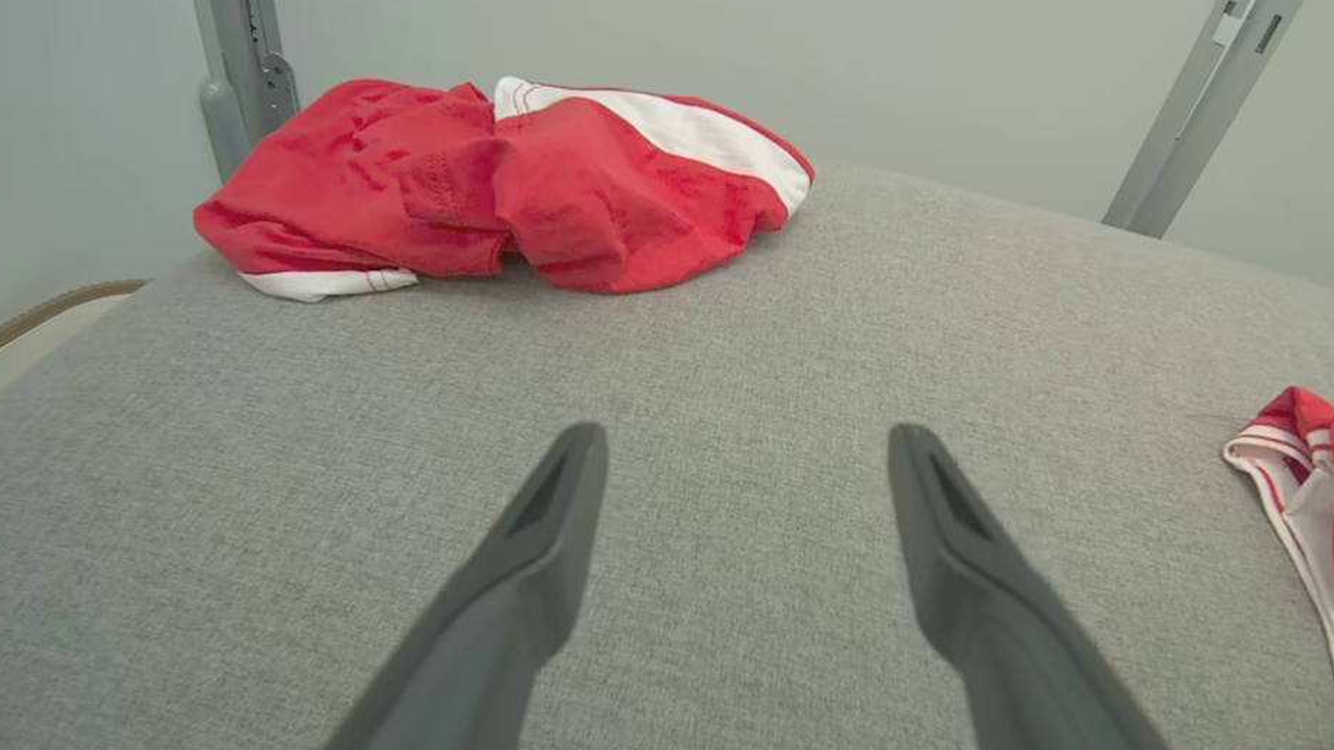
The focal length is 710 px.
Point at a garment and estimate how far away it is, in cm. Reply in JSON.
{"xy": [625, 182], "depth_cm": 28.8}
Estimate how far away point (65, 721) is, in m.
0.164
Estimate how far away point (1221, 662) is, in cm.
21.3
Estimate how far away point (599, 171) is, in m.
0.277
